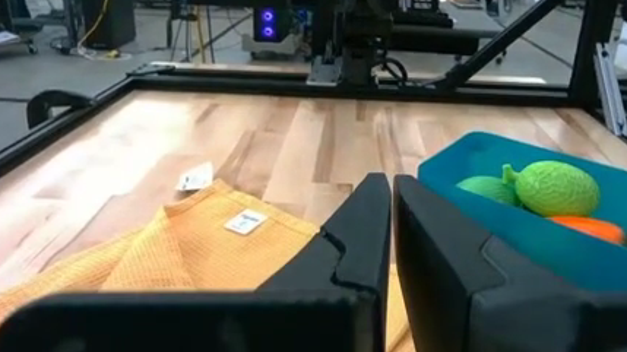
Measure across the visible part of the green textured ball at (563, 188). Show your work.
Physical span ≈ 6.3 cm
Edge pixels: (515, 190), (598, 187)
Span in the image = √((598 - 515)² + (190 - 187)²) = 83 px
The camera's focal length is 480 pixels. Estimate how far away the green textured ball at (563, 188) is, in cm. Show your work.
Distance from the camera = focal length · physical span / span in the image = 480 · 6.3 / 83 = 36.4 cm
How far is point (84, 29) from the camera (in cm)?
394.0
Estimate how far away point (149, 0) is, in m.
4.751
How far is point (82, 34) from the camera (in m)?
3.928
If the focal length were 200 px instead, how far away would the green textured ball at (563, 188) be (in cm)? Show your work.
Distance from the camera = focal length · physical span / span in the image = 200 · 6.3 / 83 = 15.2 cm
